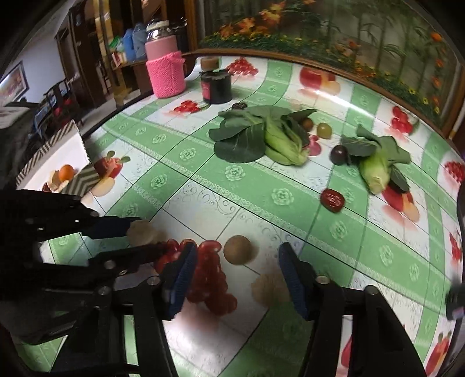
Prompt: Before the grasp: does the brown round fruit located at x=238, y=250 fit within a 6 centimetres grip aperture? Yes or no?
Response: yes

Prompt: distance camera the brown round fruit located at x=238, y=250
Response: 14.1 centimetres

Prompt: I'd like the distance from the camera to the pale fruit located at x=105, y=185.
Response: 19.3 centimetres

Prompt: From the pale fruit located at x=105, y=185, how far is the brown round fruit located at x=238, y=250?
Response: 19.6 centimetres

